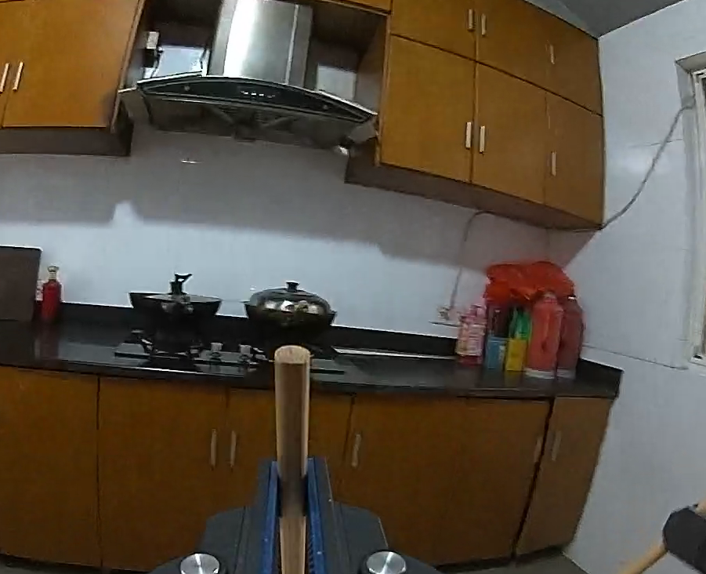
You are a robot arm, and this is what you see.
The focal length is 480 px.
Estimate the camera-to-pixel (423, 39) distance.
1.70 meters
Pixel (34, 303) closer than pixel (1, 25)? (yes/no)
No
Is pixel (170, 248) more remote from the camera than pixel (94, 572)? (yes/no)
Yes
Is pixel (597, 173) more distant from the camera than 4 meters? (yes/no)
No
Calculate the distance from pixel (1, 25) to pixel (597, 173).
2.50 meters
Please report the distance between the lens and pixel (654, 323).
1.68 meters
